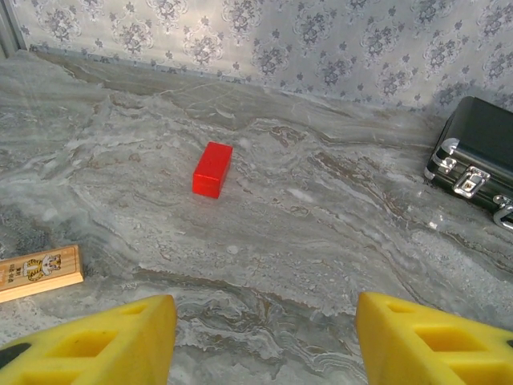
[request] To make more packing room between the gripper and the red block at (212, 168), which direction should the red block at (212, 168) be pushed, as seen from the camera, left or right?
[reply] left
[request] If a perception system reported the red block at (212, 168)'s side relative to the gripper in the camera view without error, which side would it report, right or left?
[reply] left
